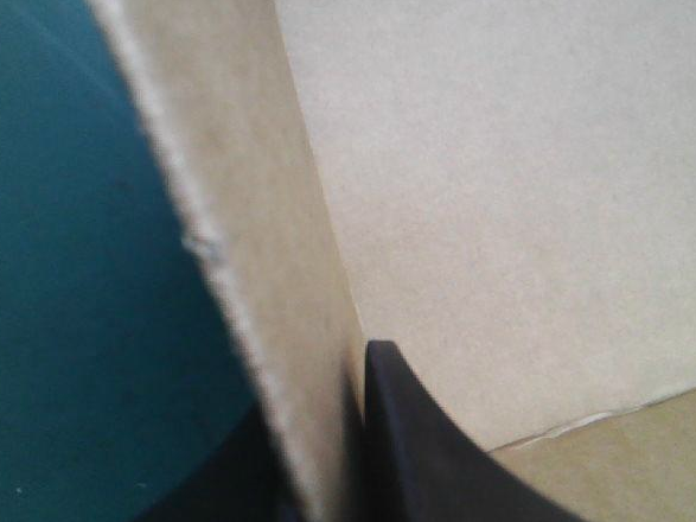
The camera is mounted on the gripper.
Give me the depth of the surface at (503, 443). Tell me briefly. About 190 mm from the camera.
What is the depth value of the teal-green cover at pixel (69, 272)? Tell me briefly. Looks like 163 mm.
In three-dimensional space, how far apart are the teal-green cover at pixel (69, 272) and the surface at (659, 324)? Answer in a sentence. It's about 177 mm.
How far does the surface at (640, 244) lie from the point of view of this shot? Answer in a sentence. The depth is 180 mm.
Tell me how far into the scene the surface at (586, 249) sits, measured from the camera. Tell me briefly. 178 mm or so.
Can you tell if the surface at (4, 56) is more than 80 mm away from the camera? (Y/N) Y
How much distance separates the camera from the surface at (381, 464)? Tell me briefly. Roughly 92 mm.
